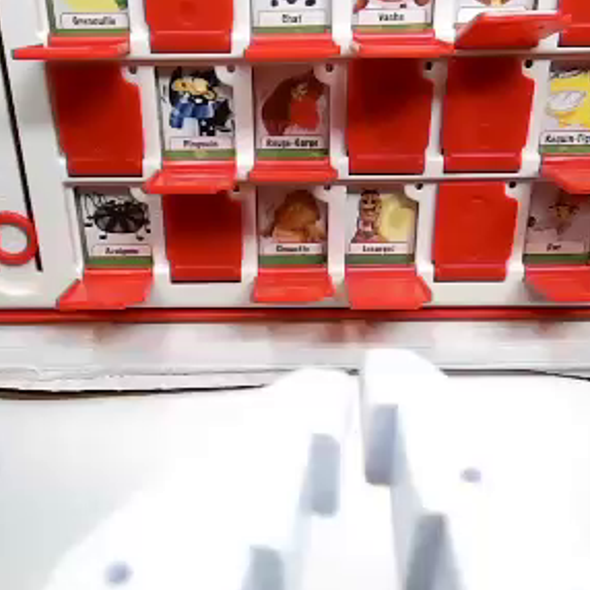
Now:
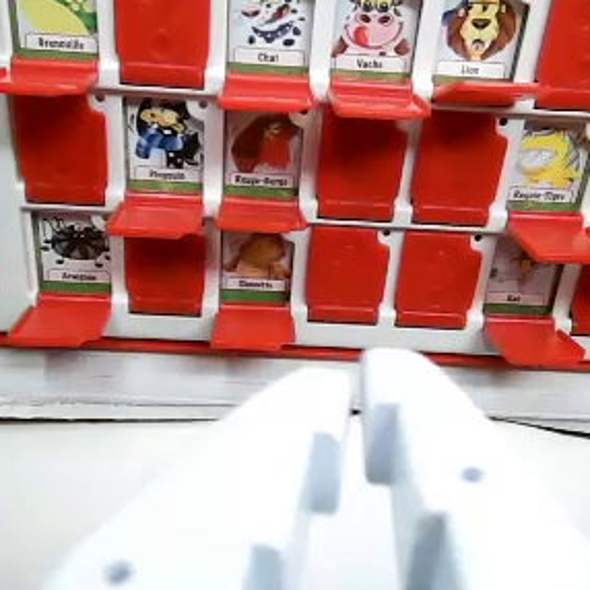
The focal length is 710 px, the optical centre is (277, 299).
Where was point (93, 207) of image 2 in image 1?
[132, 178]
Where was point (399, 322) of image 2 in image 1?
[438, 277]
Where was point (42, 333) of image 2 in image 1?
[88, 306]
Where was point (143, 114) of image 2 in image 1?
[174, 84]
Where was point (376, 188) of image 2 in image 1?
[405, 141]
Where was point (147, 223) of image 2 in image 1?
[182, 186]
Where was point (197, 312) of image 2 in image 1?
[236, 278]
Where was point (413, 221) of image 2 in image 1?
[445, 171]
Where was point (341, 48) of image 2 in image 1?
[362, 3]
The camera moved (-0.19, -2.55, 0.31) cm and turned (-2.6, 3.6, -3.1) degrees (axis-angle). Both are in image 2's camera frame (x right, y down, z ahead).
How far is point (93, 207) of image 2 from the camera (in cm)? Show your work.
Match in image 1: (132, 178)
Lens distortion: small
Without the rotation = (132, 178) rotated by (2.6, -3.6, 3.1) degrees = (91, 133)
Shift in y = 133 − 207 = -74 px
Pixels from centre = 133 − 299 = -166 px
Depth = (focal length × move down − pixels from centre × move ahead) / shift = (710 × (-2.55) − (-166) × 0.31) / (-74) = (-1810.5 − (-51.46)) / (-74) = -1759.04 / (-74) = 23.8 cm
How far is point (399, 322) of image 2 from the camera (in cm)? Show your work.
Match in image 1: (438, 277)
Lens distortion: small
Without the rotation = (438, 277) rotated by (2.6, -3.6, 3.1) degrees = (394, 253)
Shift in y = 253 − 322 = -69 px
Pixels from centre = 253 − 299 = -46 px
Depth = (focal length × move down − pixels from centre × move ahead) / shift = (710 × (-2.55) − (-46) × 0.31) / (-69) = (-1810.5 − (-14.26)) / (-69) = -1796.24 / (-69) = 26.0 cm
